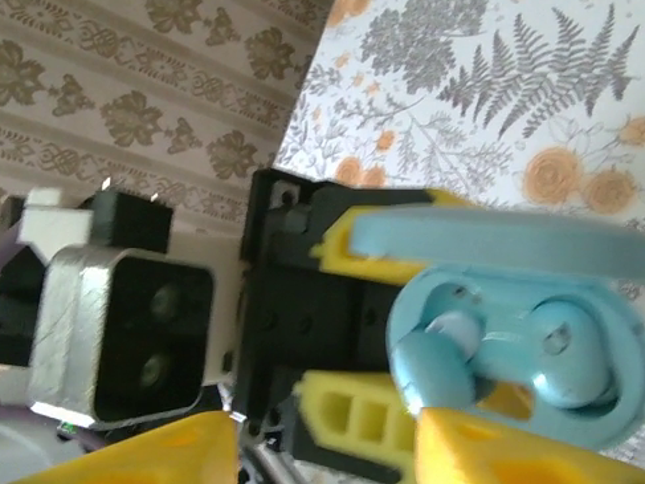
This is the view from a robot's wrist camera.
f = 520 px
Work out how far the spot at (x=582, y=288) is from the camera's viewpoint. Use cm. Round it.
10 cm
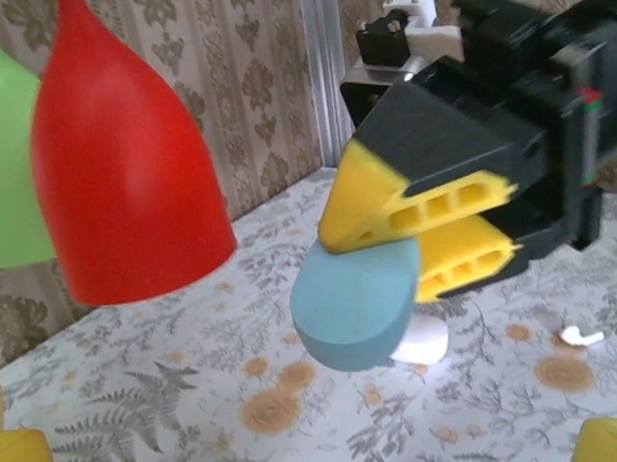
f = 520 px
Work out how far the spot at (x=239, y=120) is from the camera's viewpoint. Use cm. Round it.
73 cm
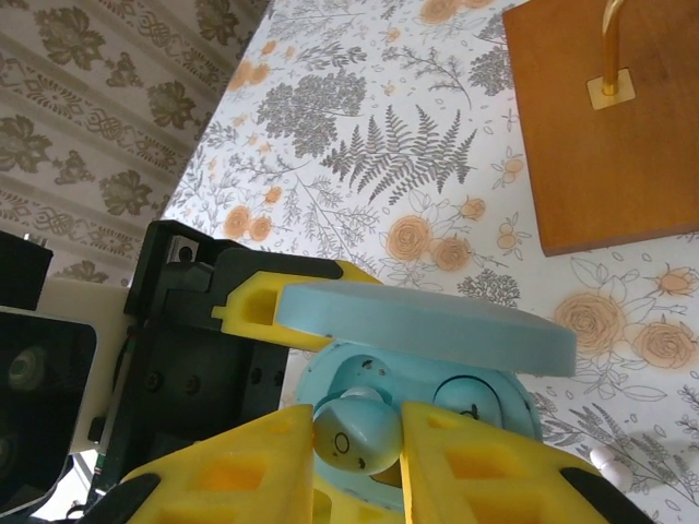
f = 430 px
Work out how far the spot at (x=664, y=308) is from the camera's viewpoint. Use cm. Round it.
25 cm
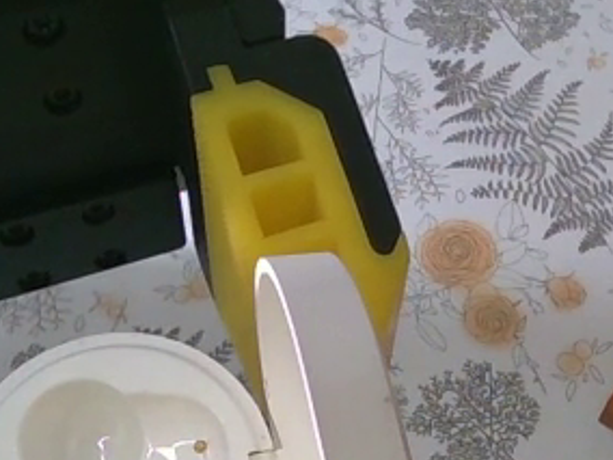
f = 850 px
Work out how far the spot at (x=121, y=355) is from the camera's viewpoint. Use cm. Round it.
11 cm
